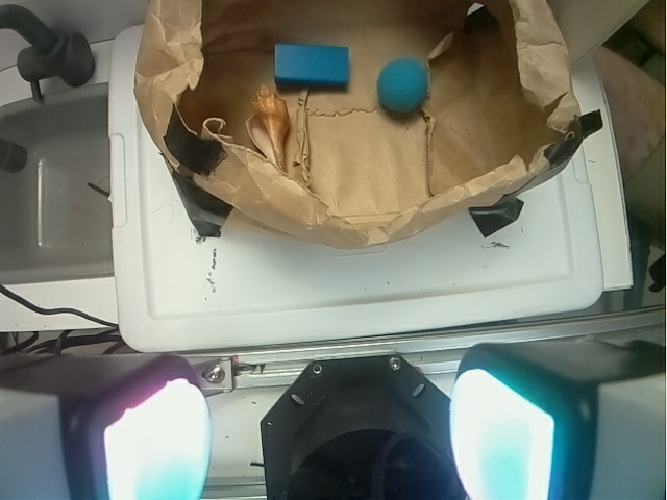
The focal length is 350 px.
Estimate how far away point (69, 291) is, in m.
0.304
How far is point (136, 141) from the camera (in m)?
0.293
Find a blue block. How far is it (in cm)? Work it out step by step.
Pixel: (302, 65)
Endpoints: (275, 65), (349, 65)
Span in pixels = 349 − 275 = 74 px
Physical span ≈ 6.1 cm
Depth = focal length × physical span ÷ span in pixels = 350 × 6.1 ÷ 74 = 28.9 cm
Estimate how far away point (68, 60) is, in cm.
29.0
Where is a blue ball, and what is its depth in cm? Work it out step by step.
Pixel: (403, 78)
Endpoints: (402, 58), (402, 111)
Span in pixels = 111 − 58 = 53 px
Physical span ≈ 4.1 cm
Depth = focal length × physical span ÷ span in pixels = 350 × 4.1 ÷ 53 = 27.1 cm
